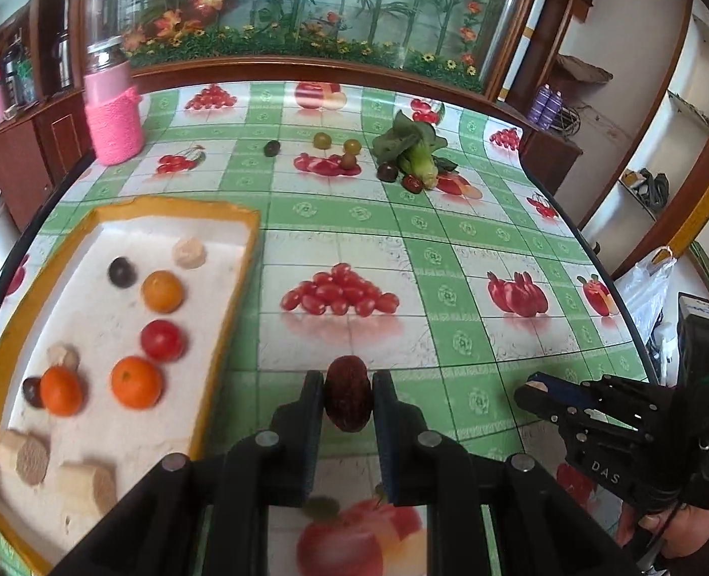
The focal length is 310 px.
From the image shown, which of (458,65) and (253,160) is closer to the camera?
(253,160)

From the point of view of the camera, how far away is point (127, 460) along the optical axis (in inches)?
5.16

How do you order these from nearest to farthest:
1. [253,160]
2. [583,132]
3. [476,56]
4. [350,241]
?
[350,241] < [253,160] < [476,56] < [583,132]

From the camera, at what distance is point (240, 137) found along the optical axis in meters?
0.393

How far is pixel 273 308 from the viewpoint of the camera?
228 mm

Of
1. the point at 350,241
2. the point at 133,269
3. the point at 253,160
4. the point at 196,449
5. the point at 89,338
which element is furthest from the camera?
the point at 253,160

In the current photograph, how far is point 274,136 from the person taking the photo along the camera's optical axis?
1.340 feet

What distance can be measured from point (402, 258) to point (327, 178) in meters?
0.145

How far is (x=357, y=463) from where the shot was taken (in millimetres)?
170

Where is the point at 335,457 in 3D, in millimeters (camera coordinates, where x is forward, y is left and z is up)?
(169, 11, -104)

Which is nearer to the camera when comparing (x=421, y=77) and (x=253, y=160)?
(x=253, y=160)

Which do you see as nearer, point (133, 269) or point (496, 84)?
point (133, 269)

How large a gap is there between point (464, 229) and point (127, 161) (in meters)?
0.463

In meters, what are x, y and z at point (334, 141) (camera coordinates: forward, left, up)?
(0.426, 0.029, 0.219)

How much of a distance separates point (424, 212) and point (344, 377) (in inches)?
10.99

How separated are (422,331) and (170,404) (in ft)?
0.640

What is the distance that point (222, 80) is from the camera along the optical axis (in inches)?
34.65

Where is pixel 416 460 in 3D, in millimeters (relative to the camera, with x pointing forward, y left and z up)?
(72, -17, -46)

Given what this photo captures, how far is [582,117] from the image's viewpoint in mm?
1143

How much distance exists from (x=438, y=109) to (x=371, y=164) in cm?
22.9

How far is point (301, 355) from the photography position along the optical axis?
0.689 ft

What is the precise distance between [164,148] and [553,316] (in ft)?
1.804

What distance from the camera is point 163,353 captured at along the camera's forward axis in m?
0.166
